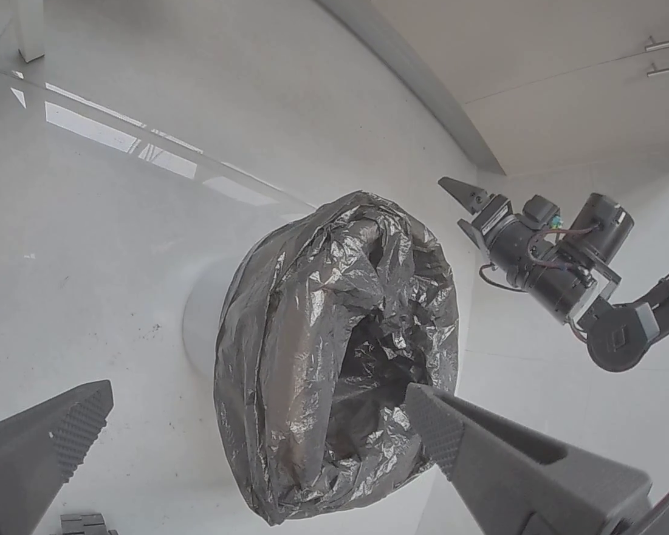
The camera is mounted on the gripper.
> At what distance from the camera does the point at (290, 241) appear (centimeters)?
The camera is 21.2 centimeters from the point at (290, 241).
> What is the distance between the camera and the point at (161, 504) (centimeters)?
Its depth is about 33.2 centimeters.
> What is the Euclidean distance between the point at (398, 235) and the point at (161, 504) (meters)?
About 0.454 meters apart.
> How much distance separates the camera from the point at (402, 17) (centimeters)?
Close to 52.3 centimeters.
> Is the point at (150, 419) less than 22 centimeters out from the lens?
No.
